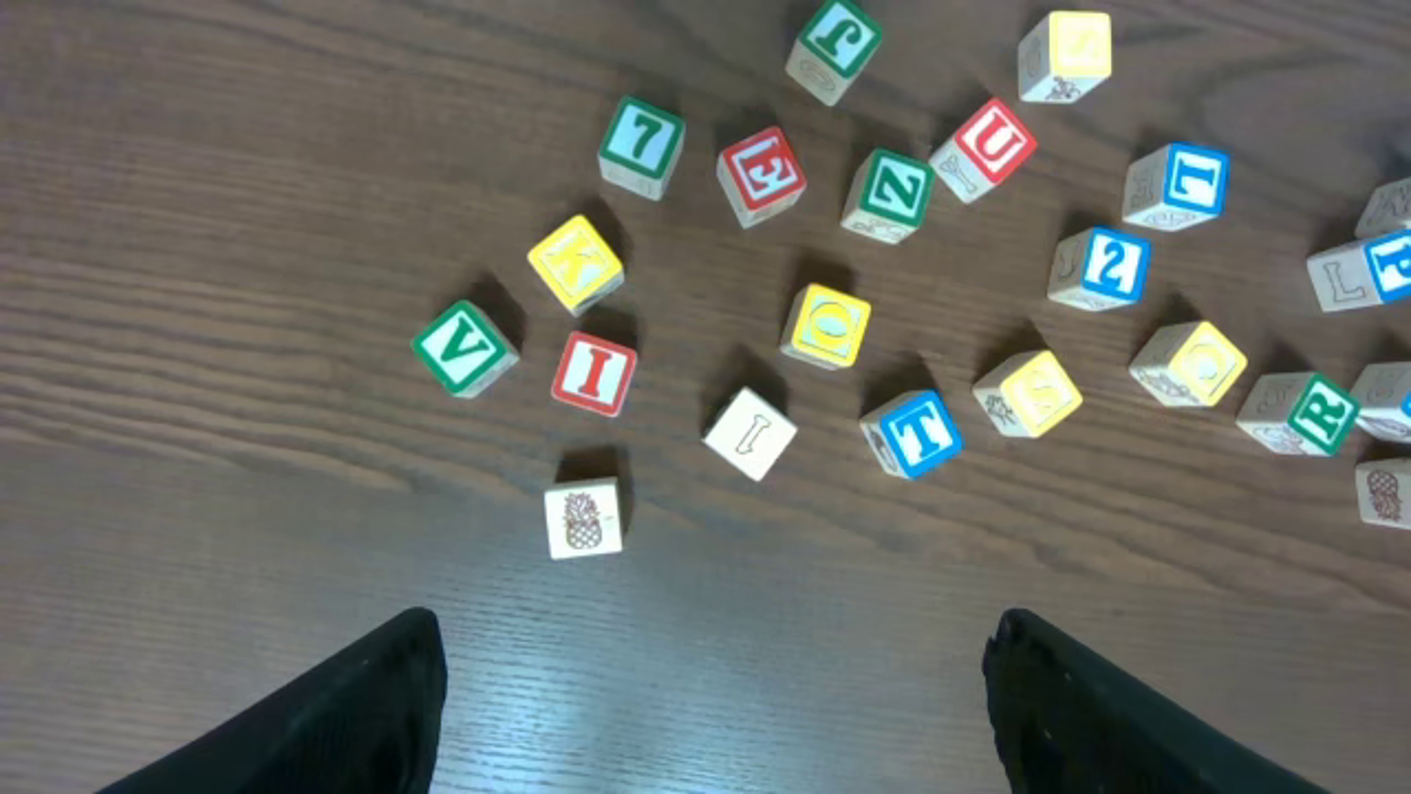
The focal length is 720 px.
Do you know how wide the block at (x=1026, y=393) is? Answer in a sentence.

That'd be about 3.9 cm.

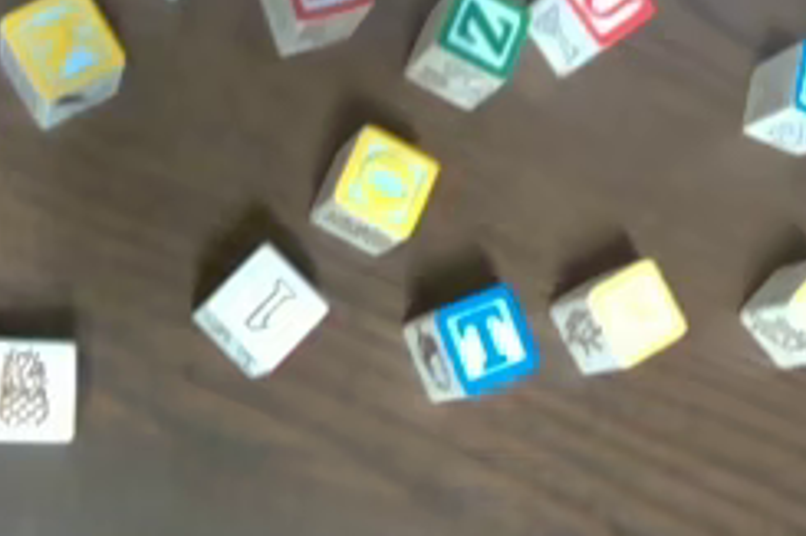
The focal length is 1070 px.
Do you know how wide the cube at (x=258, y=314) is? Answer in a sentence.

That'd be about 3.5 cm.

